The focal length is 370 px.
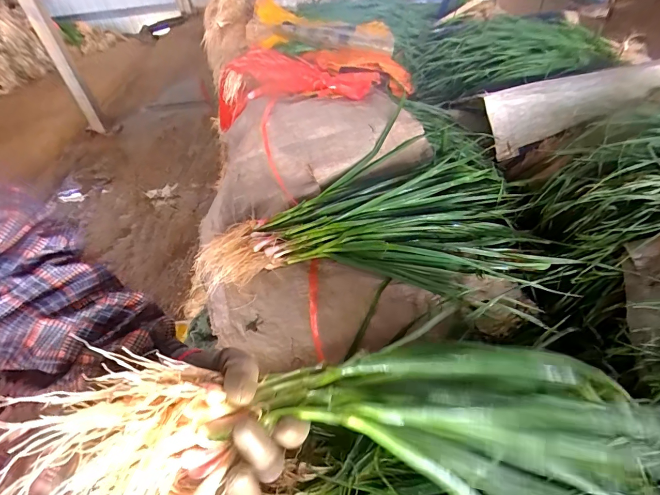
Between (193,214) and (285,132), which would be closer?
(285,132)

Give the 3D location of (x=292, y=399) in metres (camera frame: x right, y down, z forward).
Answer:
(-0.028, 0.116, 0.281)

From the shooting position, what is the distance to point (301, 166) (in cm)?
79.1

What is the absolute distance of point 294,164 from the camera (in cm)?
79.4

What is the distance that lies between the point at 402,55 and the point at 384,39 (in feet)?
0.237

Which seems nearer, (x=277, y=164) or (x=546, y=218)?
(x=546, y=218)

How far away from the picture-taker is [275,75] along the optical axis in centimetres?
104.4

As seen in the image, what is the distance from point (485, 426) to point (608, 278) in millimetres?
450

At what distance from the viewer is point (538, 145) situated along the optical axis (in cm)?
81.8

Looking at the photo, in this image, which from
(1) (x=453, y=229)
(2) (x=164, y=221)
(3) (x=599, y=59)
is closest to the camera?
(1) (x=453, y=229)

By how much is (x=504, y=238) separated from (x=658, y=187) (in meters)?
0.228

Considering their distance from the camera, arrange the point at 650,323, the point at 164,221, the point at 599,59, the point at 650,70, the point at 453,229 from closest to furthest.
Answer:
1. the point at 650,323
2. the point at 453,229
3. the point at 650,70
4. the point at 599,59
5. the point at 164,221

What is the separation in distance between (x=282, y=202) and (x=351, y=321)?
30.3cm

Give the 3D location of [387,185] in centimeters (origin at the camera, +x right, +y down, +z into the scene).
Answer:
(10.8, -11.7, 69.0)

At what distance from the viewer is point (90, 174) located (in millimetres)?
2157

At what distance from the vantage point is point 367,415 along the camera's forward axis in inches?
11.21

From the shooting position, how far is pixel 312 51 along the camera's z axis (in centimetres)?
111.7

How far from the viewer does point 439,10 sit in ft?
4.487

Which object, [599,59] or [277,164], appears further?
[599,59]

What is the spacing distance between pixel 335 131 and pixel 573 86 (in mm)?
526

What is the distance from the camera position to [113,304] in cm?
31.6

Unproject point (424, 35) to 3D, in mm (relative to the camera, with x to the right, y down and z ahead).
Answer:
(259, -583, 1017)

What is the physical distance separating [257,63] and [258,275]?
28.03 inches
